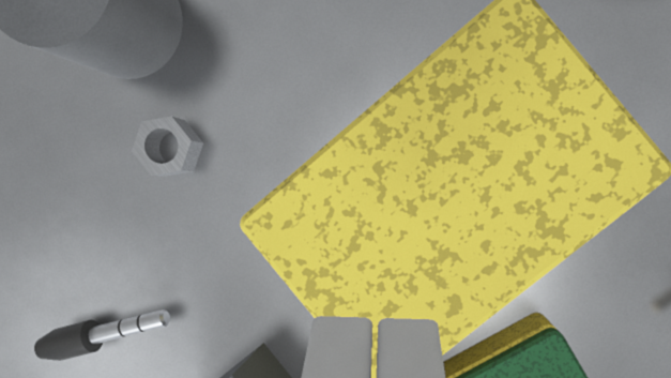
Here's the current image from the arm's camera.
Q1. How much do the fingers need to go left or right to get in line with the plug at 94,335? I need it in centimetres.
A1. 10 centimetres left

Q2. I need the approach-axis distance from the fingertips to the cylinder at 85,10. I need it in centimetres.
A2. 7 centimetres

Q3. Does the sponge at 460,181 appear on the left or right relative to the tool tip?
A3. Right

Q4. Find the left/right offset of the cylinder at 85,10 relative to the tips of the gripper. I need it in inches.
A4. 3 inches left

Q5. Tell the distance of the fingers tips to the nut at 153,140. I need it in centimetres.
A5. 12 centimetres

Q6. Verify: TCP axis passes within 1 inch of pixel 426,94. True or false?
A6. False

